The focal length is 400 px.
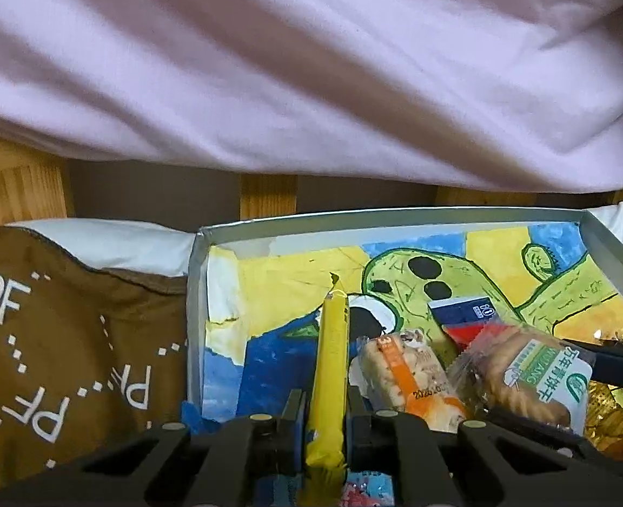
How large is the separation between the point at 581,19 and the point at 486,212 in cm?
27.6

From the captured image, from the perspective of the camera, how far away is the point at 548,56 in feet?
1.07

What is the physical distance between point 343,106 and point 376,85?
0.03 m

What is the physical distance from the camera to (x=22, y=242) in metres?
0.20

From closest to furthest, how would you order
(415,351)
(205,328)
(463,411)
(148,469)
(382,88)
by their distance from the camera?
(148,469) → (463,411) → (415,351) → (205,328) → (382,88)

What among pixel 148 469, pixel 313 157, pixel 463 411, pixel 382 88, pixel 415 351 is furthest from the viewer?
pixel 313 157

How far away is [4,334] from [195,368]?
0.379 ft

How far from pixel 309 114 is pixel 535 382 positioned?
0.22m

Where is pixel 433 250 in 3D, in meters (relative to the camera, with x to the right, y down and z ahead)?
(0.095, -0.003, 0.303)

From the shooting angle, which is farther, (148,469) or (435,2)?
(435,2)

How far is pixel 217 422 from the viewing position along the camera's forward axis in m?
0.17

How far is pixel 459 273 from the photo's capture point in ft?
0.94

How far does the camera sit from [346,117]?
27.5cm

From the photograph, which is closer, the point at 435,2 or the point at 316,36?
the point at 316,36

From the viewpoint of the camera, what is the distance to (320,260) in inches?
11.42

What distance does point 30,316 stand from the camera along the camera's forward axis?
18.1 centimetres

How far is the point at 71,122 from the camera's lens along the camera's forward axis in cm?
22.5

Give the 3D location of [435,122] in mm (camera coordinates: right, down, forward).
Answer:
(91, -99, 278)

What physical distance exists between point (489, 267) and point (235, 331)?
19.9 centimetres

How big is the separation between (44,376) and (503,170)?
1.200 ft

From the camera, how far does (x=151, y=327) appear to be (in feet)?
0.77

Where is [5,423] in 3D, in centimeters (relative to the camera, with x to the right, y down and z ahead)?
(-15.0, 7.6, 13.8)

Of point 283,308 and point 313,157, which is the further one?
point 313,157
